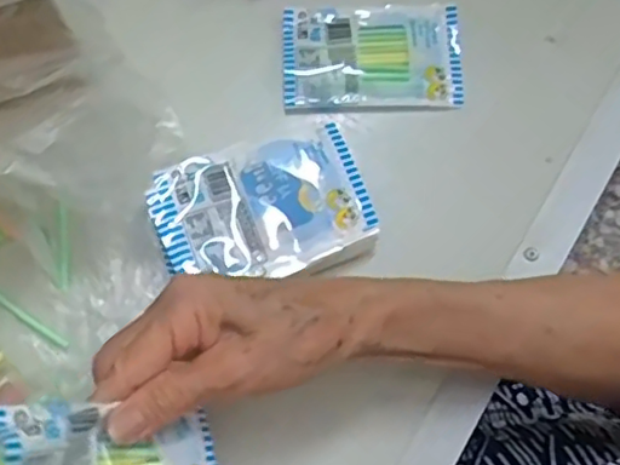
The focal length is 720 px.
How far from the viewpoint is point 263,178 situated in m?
0.39

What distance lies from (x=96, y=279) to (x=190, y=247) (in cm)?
5.9

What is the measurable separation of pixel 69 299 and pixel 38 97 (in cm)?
11.0

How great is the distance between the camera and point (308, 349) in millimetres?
299

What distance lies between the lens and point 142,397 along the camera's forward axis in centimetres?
28.9

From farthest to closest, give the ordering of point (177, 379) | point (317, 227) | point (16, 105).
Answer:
point (317, 227), point (16, 105), point (177, 379)

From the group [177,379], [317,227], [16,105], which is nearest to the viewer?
[177,379]

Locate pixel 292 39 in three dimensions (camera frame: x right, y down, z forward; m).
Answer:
(-0.011, -0.116, 0.434)

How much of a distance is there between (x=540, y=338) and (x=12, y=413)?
0.23 m

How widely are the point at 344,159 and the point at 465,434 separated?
0.513 ft

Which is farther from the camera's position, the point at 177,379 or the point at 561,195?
the point at 561,195

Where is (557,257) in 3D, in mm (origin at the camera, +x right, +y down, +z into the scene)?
(134, 14, 403)

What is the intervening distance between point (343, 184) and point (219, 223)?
69mm

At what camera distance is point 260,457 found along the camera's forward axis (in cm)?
36.1

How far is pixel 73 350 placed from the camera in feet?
1.24

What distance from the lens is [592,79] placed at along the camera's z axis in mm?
426

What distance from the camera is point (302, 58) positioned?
0.42 metres

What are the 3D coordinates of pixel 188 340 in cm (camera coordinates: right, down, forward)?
(-5.0, 4.5, 29.3)

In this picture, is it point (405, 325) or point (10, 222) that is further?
point (10, 222)

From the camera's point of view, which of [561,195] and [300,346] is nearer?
[300,346]

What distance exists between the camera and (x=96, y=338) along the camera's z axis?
0.38 metres

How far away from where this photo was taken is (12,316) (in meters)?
0.38

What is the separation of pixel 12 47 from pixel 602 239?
964 millimetres
